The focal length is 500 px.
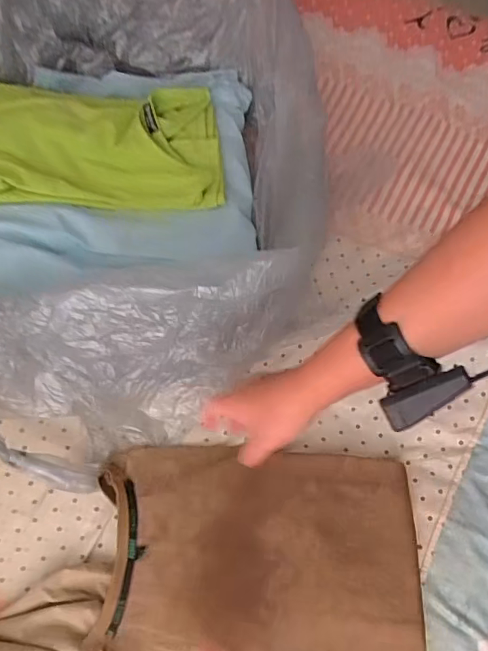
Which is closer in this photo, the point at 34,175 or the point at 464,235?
the point at 464,235

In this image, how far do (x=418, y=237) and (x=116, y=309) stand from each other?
46.7cm

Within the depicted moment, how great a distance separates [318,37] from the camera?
88.2 centimetres

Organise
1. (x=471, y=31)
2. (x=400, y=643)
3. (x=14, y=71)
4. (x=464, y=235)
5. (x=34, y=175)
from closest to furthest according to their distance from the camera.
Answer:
(x=464, y=235)
(x=400, y=643)
(x=34, y=175)
(x=14, y=71)
(x=471, y=31)

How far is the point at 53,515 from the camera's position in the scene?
0.579 meters

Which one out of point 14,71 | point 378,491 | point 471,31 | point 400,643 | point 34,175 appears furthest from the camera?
point 471,31

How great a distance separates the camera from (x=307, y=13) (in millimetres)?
888

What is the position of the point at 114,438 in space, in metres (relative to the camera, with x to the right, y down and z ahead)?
(-0.170, 0.152, 0.625)

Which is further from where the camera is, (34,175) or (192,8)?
(192,8)

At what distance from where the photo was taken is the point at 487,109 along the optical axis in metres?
0.846

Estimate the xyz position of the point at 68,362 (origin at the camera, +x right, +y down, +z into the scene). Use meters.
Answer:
(-0.208, 0.048, 0.575)

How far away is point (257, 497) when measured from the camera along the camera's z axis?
1.899 ft

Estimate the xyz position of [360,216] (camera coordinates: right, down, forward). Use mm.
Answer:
(168, -149, 775)

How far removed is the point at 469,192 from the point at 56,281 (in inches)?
23.93

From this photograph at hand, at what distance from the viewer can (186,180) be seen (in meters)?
0.694

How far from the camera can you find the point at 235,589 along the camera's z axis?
0.527 metres

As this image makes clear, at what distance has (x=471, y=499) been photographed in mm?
599

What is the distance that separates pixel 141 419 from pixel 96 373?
93 millimetres

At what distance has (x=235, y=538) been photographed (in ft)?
1.811

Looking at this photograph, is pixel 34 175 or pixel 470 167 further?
pixel 470 167

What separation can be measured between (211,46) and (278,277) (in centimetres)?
42.7

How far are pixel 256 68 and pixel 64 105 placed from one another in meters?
0.283

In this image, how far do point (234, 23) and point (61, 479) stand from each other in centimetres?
65.8
